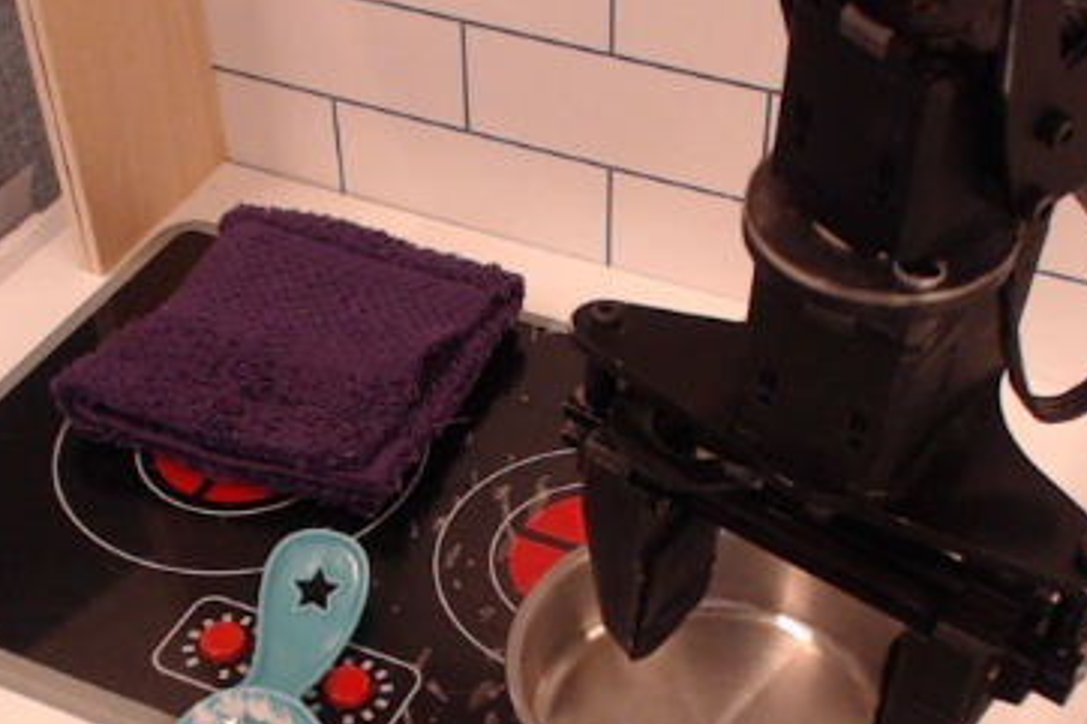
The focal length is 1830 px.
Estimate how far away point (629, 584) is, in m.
0.333
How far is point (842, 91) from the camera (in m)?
0.244
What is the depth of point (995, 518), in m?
0.286
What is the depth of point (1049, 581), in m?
0.279
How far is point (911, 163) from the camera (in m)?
0.241
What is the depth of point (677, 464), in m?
0.317
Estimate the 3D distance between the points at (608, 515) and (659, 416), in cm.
2.1
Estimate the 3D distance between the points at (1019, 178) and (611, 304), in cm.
9.3
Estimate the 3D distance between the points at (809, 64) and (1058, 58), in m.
0.035
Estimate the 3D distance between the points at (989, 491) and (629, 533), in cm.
6.5
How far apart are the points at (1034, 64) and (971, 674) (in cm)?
10.2
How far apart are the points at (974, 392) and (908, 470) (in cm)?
2.2
